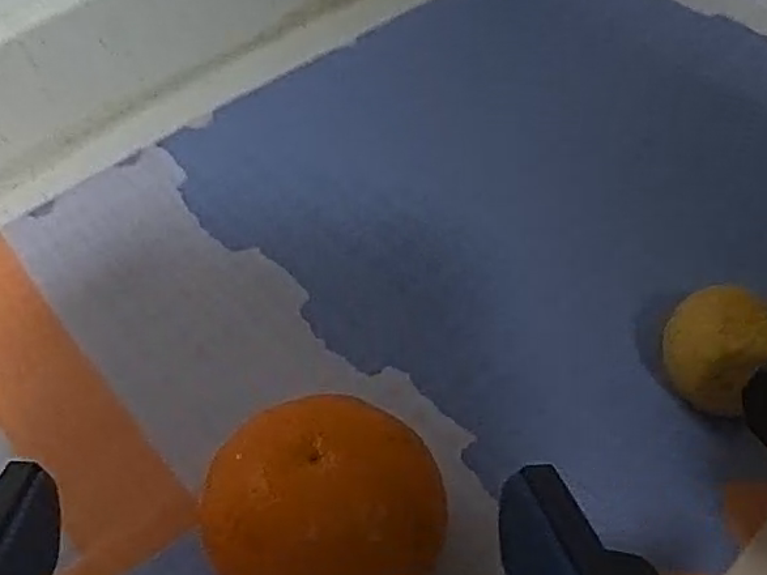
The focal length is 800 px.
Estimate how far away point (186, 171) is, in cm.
21.7
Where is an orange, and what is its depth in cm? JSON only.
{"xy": [323, 509], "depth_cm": 11.4}
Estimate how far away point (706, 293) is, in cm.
14.0
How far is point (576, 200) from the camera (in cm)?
19.2
